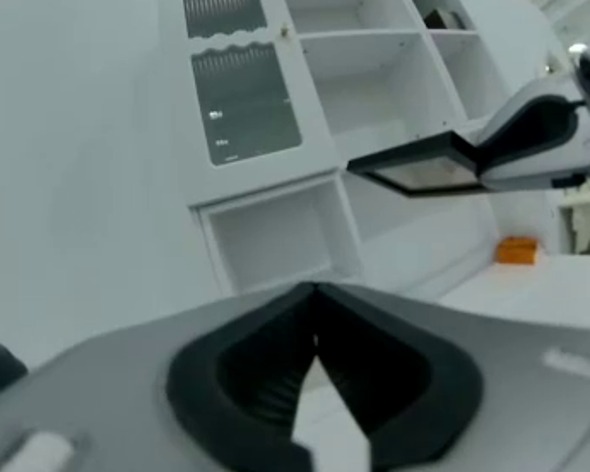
How far is the spot at pixel (219, 276) from me, looking through this camera? Roughly is fine. Write numbers in words.
forty-eight centimetres
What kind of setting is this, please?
It is an indoor space with white shelving.
Any idea how far the spot at pixel (262, 188) is from the spot at pixel (219, 276)? Roughly is fine. Write numbers in words.
eighteen centimetres
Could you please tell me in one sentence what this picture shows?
A tilted view from a gripper's camera shows a white cabinet with open compartments and glass panes, with the black fingers of the gripper in the foreground.
Which sits in front relative to the camera, the spot at pixel (524, 69) or the shelf @ (344, 38)?
the shelf @ (344, 38)
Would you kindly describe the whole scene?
The view is tilted, with a white cabinet of mostly empty compartments and a door with glass panes beside a plain pale wall. A black and white device reaches in from the right, and a small orange object sits on a white surface below it. Black gripper fingers and a grey surface fill the lower part of the view.
